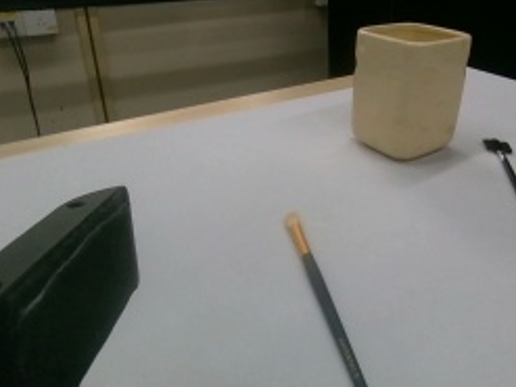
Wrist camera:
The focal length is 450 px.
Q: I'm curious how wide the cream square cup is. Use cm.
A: 9.7 cm
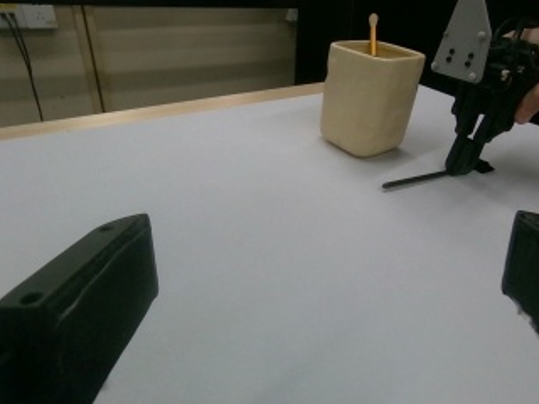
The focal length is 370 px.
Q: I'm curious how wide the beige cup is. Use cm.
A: 9.6 cm
